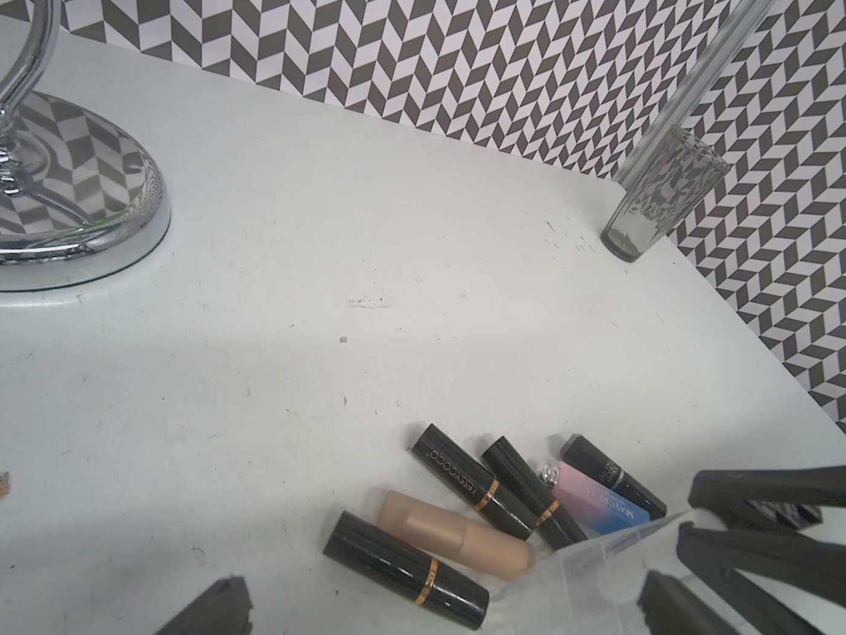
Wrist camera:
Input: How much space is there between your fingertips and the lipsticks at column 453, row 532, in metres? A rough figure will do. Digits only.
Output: 0.13
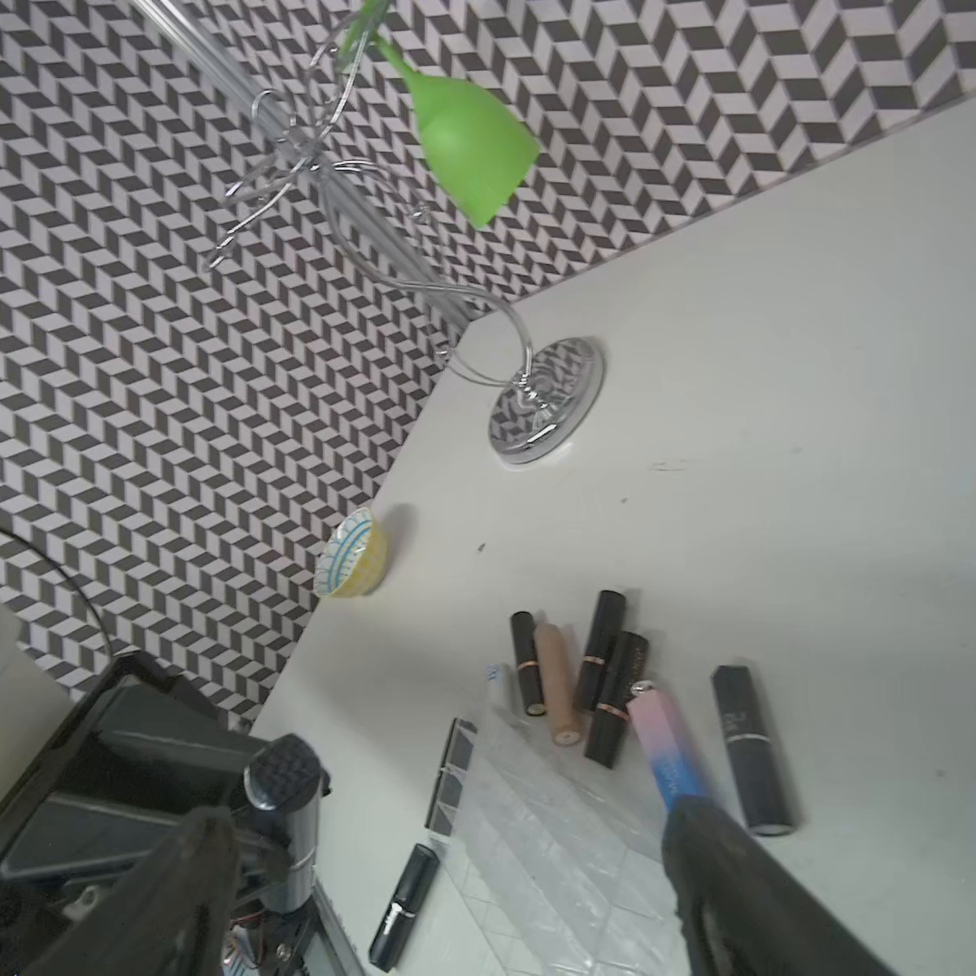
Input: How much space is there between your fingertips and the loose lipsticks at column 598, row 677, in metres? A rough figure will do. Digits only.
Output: 0.27
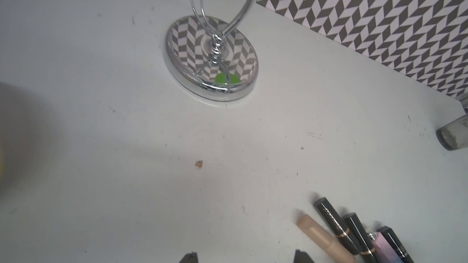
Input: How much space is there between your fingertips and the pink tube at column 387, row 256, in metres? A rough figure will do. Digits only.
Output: 0.28
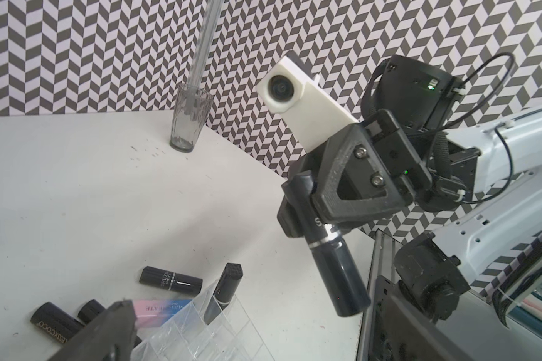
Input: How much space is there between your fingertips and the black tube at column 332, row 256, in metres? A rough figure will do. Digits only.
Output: 0.07
